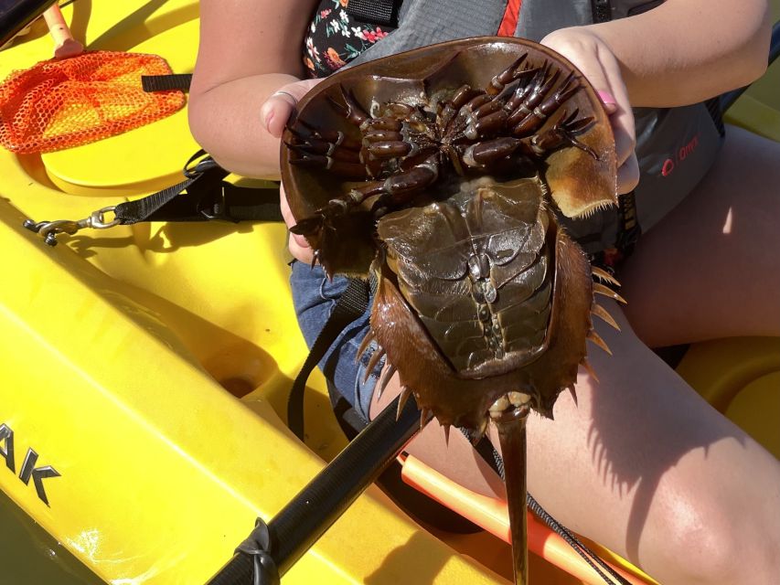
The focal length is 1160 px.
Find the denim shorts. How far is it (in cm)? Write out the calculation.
Pixel: (345, 345)
Opposite edges: (301, 262), (367, 421)
Size in the image = √((367 - 301)² + (421 - 262)²) = 172 px
Real size ≈ 12.9 cm
Depth = focal length · real size / size in the image = 1160 · 12.9 / 172 = 87.0 cm
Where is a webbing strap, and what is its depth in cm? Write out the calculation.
Pixel: (202, 200)
Opposite edges: (116, 206), (277, 195)
Size in the image = √((277 - 116)² + (206 - 195)²) = 161 px
Real size ≈ 13.5 cm
Depth = focal length · real size / size in the image = 1160 · 13.5 / 161 = 97.3 cm
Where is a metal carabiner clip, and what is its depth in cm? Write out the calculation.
Pixel: (71, 225)
Opposite edges: (25, 227), (118, 218)
Size in the image = √((118 - 25)² + (227 - 218)²) = 93 px
Real size ≈ 7.7 cm
Depth = focal length · real size / size in the image = 1160 · 7.7 / 93 = 96.0 cm
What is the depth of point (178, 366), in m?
0.846
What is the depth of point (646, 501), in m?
0.750
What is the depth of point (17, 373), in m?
0.882
